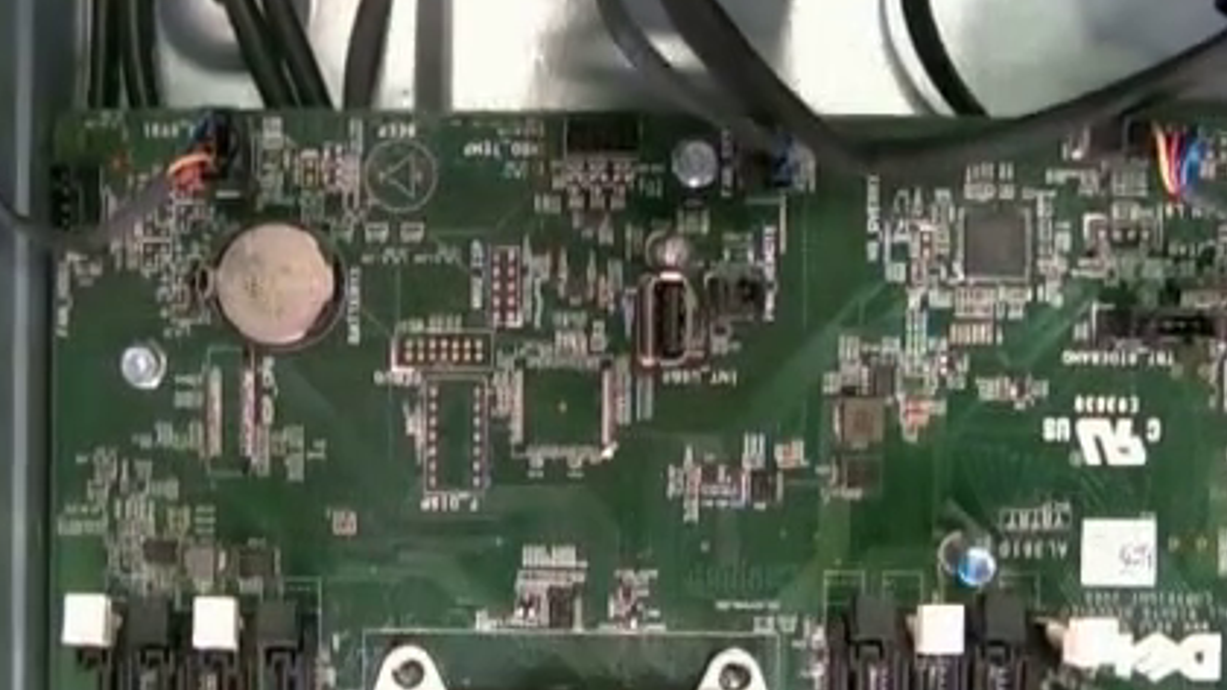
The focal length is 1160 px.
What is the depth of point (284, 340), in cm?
19.4
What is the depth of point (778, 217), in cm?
19.9
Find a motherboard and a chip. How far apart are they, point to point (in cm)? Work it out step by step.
Motherboard: at (977, 527), depth ≈ 19.9 cm
Chip: at (997, 235), depth ≈ 19.9 cm
Gap in the image plane ≈ 5.0 cm
Depth gap = 19.9 − 19.9 = 0.0 cm
Total distance = √(gap in the image plane² + depth gap²) = √(5.0² + 0.0²) = 5.0 cm
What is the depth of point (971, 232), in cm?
19.9
